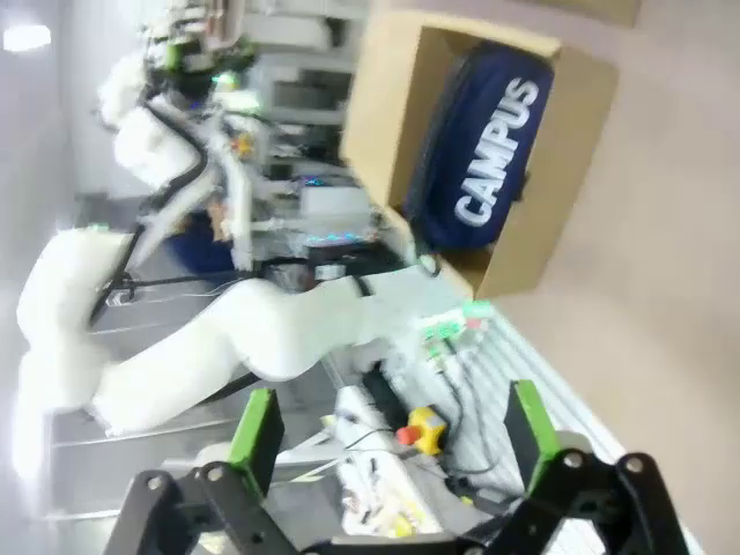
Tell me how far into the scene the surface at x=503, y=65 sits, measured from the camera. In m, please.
About 0.32 metres.
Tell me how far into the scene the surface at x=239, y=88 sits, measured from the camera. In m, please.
About 2.07 metres.
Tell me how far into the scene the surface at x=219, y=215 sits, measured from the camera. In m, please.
About 2.67 metres.
